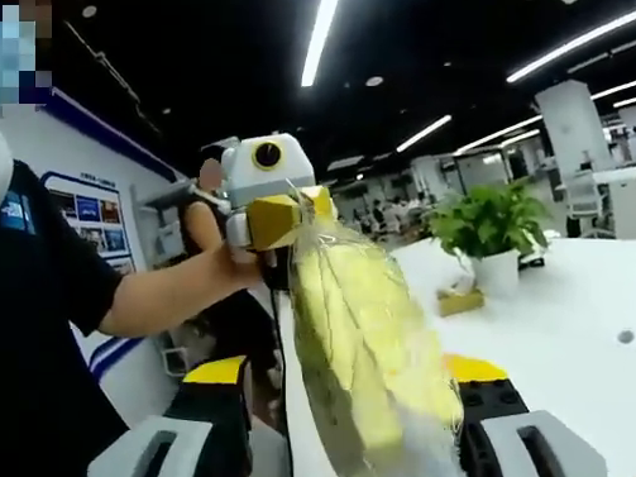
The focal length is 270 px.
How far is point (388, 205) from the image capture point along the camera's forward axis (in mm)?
5194

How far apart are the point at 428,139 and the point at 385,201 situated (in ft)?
5.128

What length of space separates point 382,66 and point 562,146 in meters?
3.630

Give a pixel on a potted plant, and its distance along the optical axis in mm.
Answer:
(491, 229), 560 mm

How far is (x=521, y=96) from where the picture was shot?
3567 millimetres

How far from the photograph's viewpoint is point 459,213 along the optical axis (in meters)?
0.649

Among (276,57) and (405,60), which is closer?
(276,57)

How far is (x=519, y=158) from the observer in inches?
153.70

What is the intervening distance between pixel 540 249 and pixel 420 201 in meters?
4.497

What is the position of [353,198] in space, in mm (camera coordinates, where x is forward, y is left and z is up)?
(5432, -721, 836)

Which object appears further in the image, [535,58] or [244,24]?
[535,58]

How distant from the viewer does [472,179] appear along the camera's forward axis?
4480 mm

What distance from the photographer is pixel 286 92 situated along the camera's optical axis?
115.94 inches

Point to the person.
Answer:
(14, 311)

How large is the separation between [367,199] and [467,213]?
4.808 m

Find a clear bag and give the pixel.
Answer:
(362, 349)

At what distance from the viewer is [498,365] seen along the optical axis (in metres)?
0.368

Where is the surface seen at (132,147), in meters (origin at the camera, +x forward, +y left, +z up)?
(2.219, 1.997, 0.960)

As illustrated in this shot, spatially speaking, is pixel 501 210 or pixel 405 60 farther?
pixel 405 60

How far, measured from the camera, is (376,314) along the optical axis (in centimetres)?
6.1
